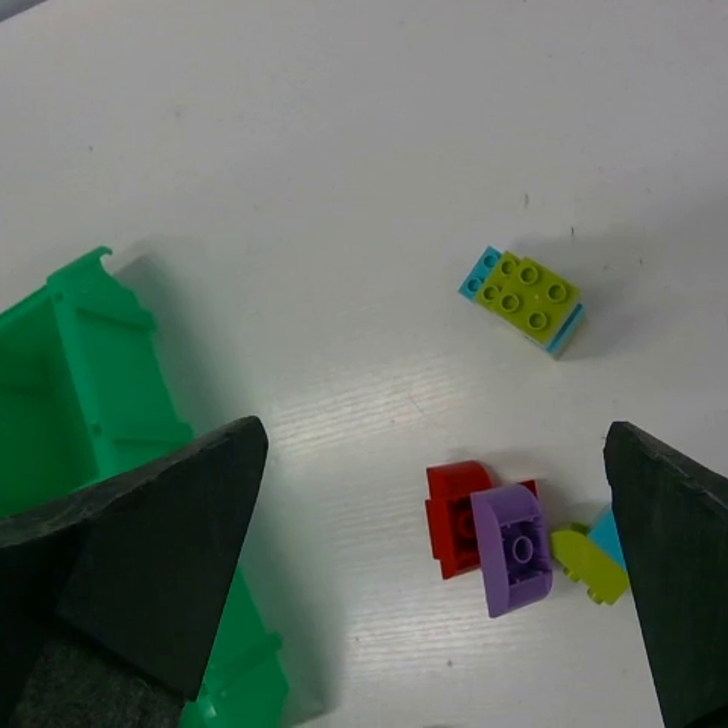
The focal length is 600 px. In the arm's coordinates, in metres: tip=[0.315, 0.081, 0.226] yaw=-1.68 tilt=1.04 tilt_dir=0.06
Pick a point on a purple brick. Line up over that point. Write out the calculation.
Purple brick: pixel (510, 530)
Spot straight below the gripper: (550, 440)
Error right in the image ≈ -0.015 m
Error up in the image ≈ -0.046 m
Image right, in the arm's axes = (cos(yaw), sin(yaw)) = (cos(-1.68), sin(-1.68)) = (-0.109, -0.994)
Image up, in the arm's axes = (-sin(yaw), cos(yaw)) = (0.994, -0.109)
Move = error right × image right + error up × image up = -0.015 × (-0.109, -0.994) + (-0.046) × (0.994, -0.109) = (-0.044, 0.020) m
Goal = tip + move = (0.315, 0.081) + (-0.044, 0.020) = (0.271, 0.101) m
Length of the move = √((-0.044)² + 0.020²) = 0.048 m
Lined up before moving (within 0.02 m)? 0.048 ≥ 0.02, so no
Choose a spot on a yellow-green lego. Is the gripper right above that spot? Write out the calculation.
Yellow-green lego: pixel (584, 561)
Spot straight below the gripper: (550, 440)
Error right in the image ≈ 0.020 m
Error up in the image ≈ -0.063 m
Image right, in the arm's axes = (cos(yaw), sin(yaw)) = (cos(-1.68), sin(-1.68)) = (-0.109, -0.994)
Image up, in the arm's axes = (-sin(yaw), cos(yaw)) = (0.994, -0.109)
Move = error right × image right + error up × image up = 0.020 × (-0.109, -0.994) + (-0.063) × (0.994, -0.109) = (-0.065, -0.013) m
Goal = tip + move = (0.315, 0.081) + (-0.065, -0.013) = (0.250, 0.068) m
Length of the move = √((-0.065)² + (-0.013)²) = 0.066 m
Lined up (within 0.02 m)? 0.066 ≥ 0.02, so no
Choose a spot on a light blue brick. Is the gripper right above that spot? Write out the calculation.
Light blue brick: pixel (487, 264)
Spot straight below the gripper: (550, 440)
Error right in the image ≈ -0.028 m
Error up in the image ≈ 0.098 m
Image right, in the arm's axes = (cos(yaw), sin(yaw)) = (cos(-1.68), sin(-1.68)) = (-0.109, -0.994)
Image up, in the arm's axes = (-sin(yaw), cos(yaw)) = (0.994, -0.109)
Move = error right × image right + error up × image up = -0.028 × (-0.109, -0.994) + 0.098 × (0.994, -0.109) = (0.100, 0.017) m
Goal = tip + move = (0.315, 0.081) + (0.100, 0.017) = (0.415, 0.098) m
Length of the move = √(0.100² + 0.017²) = 0.101 m
Lined up (within 0.02 m)? 0.101 ≥ 0.02, so no
